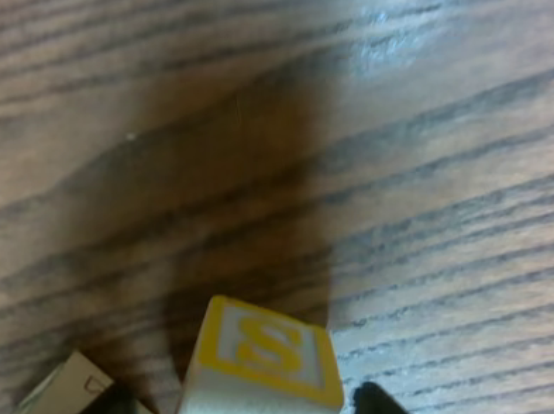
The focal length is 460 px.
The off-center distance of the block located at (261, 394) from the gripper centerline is 0.5cm right.
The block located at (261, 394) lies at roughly 8.4cm from the camera.
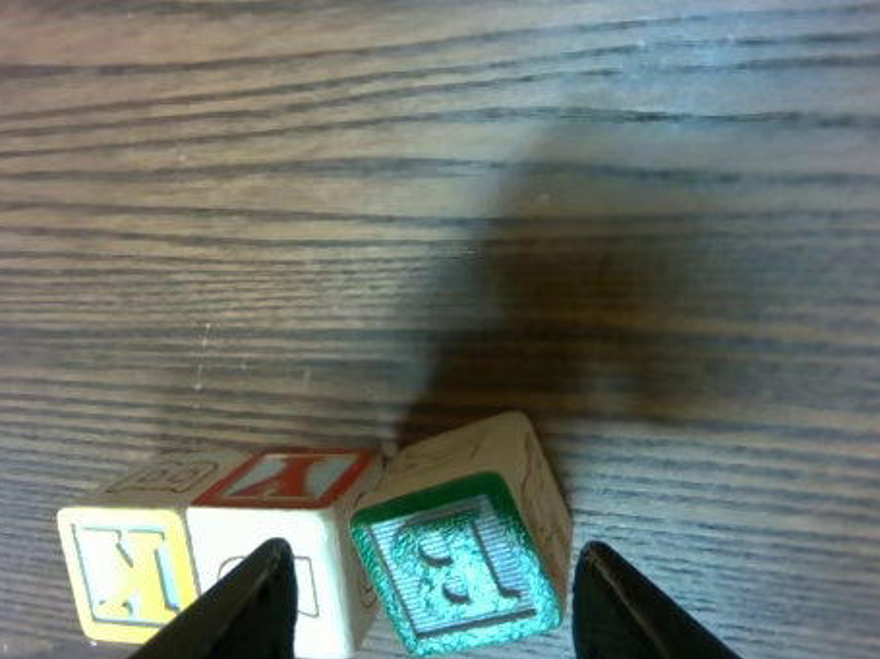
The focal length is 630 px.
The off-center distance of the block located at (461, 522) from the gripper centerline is 0.5cm right.
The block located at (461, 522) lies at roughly 10.1cm from the camera.
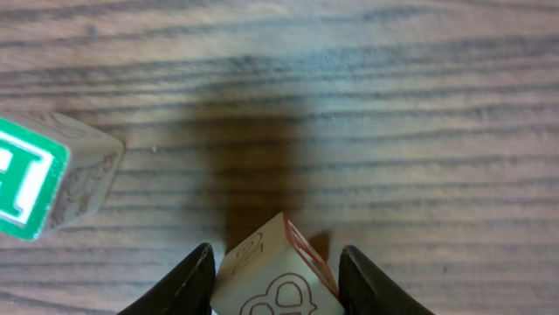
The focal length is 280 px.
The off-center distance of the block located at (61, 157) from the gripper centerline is 5.9cm left.
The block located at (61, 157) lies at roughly 7.7cm from the camera.
